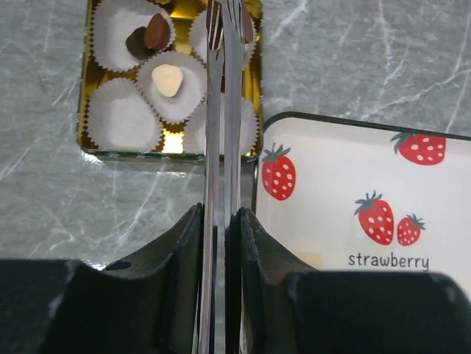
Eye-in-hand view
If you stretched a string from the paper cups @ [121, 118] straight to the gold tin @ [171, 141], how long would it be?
Around 64 mm
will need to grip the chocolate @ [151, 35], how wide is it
Around 26 mm
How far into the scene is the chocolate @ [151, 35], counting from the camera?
Around 301 mm
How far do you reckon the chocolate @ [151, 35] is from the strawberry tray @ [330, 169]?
Around 249 mm
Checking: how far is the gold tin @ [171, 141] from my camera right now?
Around 289 mm
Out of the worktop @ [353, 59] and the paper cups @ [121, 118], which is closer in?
The paper cups
